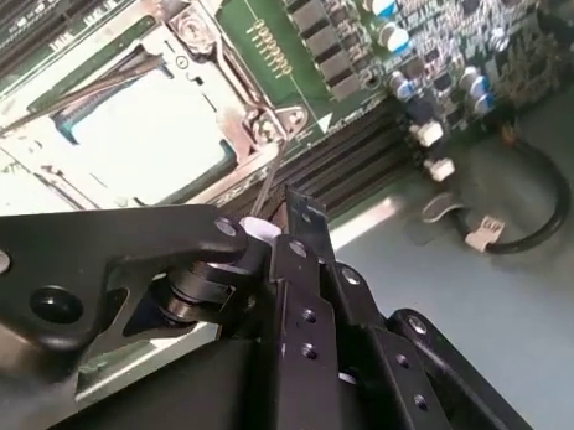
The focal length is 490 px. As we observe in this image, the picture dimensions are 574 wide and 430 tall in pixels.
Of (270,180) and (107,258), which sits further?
(270,180)

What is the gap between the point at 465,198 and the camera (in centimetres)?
21.0

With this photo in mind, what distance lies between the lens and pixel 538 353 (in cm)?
16.2

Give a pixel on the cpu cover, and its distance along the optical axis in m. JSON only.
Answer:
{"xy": [241, 86], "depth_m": 0.173}

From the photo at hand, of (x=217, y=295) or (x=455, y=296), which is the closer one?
(x=217, y=295)

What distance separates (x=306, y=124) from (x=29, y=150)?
0.10m

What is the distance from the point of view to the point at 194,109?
0.561ft

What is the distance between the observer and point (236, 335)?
0.11 meters

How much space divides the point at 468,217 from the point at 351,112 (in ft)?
0.21

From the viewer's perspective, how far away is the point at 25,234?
0.249ft

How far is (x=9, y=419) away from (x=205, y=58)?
0.422 feet

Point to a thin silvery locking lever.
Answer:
(265, 187)

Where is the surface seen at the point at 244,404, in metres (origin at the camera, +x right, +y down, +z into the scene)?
(-0.006, 0.029, 0.074)

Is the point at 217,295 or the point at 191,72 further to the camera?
the point at 191,72

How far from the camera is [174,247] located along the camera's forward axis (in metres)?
0.10

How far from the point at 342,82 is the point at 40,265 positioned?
0.13m

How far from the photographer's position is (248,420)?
2.73 inches

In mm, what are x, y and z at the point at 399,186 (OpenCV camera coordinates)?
(52, -13, 226)

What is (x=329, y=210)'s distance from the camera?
0.22 m
